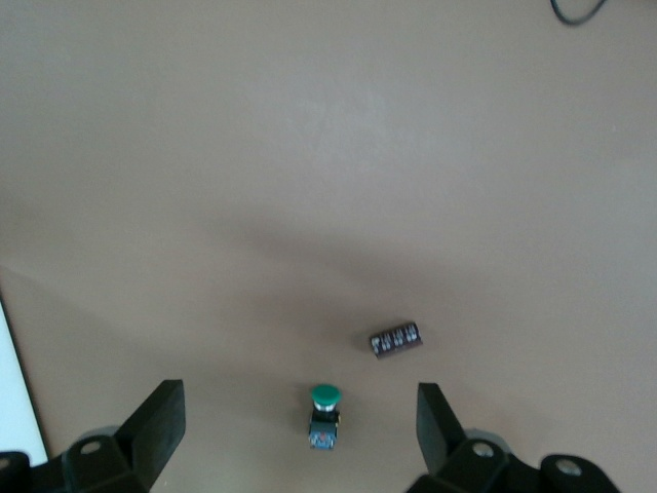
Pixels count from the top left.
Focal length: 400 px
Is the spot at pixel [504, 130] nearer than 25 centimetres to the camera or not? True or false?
false
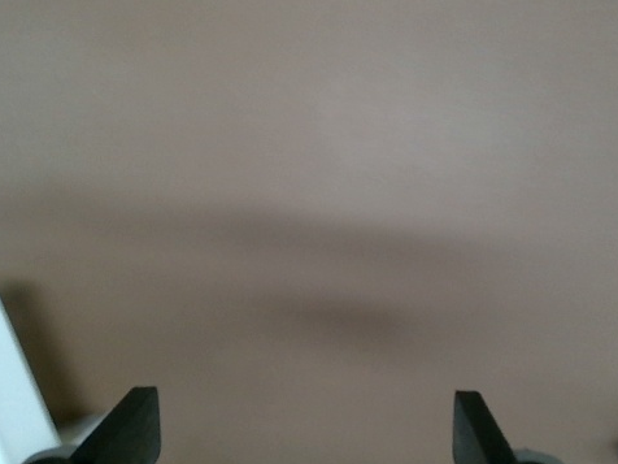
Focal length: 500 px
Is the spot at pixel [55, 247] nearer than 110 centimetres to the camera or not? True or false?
true
